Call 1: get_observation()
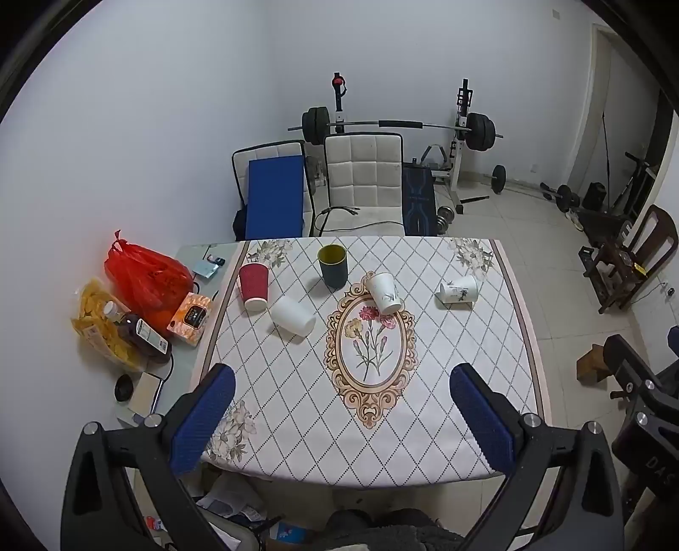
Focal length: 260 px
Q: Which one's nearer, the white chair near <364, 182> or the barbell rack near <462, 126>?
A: The white chair.
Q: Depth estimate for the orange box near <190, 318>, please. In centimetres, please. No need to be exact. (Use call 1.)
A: About 65 cm.
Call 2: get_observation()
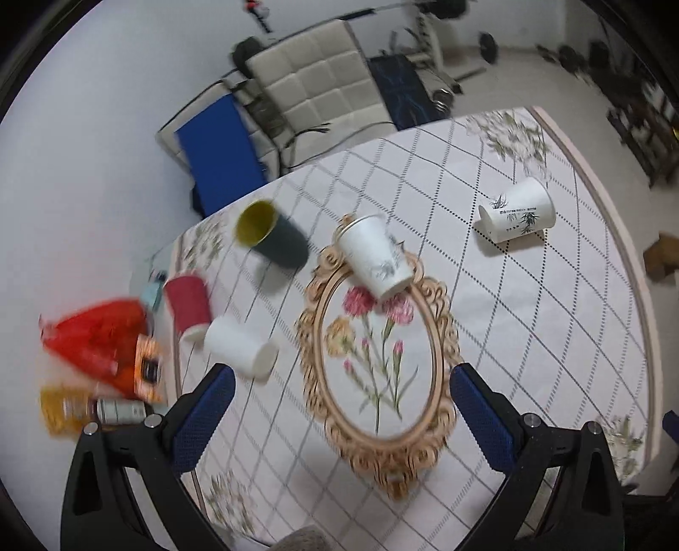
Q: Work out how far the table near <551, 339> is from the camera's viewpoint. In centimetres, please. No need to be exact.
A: About 26 cm.
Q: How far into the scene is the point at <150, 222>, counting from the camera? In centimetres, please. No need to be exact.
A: About 80 cm.
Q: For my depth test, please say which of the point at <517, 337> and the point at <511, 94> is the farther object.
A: The point at <511, 94>.
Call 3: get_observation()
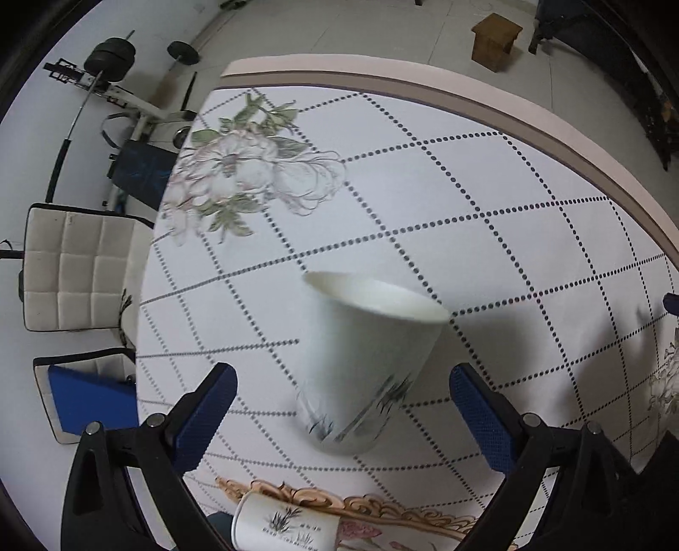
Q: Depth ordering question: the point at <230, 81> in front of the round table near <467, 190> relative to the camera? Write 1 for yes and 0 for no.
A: 0
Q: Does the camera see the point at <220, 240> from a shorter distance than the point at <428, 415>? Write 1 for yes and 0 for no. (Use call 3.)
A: 0
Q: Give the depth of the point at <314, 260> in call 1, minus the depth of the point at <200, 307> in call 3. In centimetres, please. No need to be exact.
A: 59 cm.
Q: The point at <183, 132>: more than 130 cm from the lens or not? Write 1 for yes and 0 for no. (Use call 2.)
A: 0
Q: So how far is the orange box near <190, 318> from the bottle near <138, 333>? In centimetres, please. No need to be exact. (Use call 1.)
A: About 17 cm.
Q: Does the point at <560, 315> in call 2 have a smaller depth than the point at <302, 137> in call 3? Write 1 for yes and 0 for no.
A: 0
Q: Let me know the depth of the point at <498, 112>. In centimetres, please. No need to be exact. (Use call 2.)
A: About 36 cm.
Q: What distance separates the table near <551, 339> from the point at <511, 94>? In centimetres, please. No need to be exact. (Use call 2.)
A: About 194 cm.
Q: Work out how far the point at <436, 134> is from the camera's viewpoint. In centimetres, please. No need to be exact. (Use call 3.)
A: About 16 cm.
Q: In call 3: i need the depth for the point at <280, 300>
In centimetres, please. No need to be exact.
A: About 19 cm.
